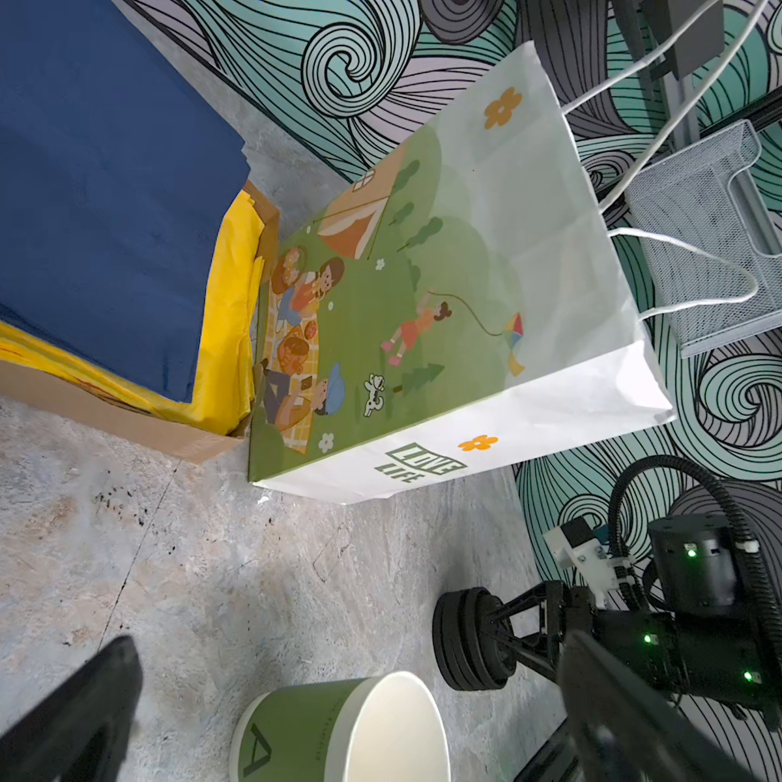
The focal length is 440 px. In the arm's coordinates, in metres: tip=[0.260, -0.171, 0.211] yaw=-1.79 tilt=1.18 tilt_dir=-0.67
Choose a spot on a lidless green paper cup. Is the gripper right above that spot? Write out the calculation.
Lidless green paper cup: pixel (345, 732)
Going straight down, the gripper lands at: (44, 669)
Error right in the picture: about 0.107 m
Error up in the picture: about -0.026 m
Picture right, in the arm's axes = (cos(yaw), sin(yaw)) = (cos(-1.79), sin(-1.79)) = (-0.217, -0.976)
Picture up, in the arm's axes = (-sin(yaw), cos(yaw)) = (0.976, -0.217)
Move = error right * picture right + error up * picture up = 0.107 * (-0.217, -0.976) + (-0.026) * (0.976, -0.217) = (-0.049, -0.099) m
Goal = tip + move = (0.260, -0.171) + (-0.049, -0.099) = (0.211, -0.270) m
Length of the move = sqrt((-0.049)^2 + (-0.099)^2) = 0.110 m
Lined up (within 0.02 m)? 0.110 >= 0.02, so no
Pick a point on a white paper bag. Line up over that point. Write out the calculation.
White paper bag: pixel (446, 305)
Going straight down, the gripper lands at: (44, 669)
Error right in the picture: about 0.111 m
Error up in the picture: about 0.175 m
Picture right, in the arm's axes = (cos(yaw), sin(yaw)) = (cos(-1.79), sin(-1.79)) = (-0.217, -0.976)
Picture up, in the arm's axes = (-sin(yaw), cos(yaw)) = (0.976, -0.217)
Move = error right * picture right + error up * picture up = 0.111 * (-0.217, -0.976) + 0.175 * (0.976, -0.217) = (0.147, -0.146) m
Goal = tip + move = (0.260, -0.171) + (0.147, -0.146) = (0.407, -0.317) m
Length of the move = sqrt(0.147^2 + (-0.146)^2) = 0.207 m
Lined up already (within 0.02 m)? 0.207 >= 0.02, so no
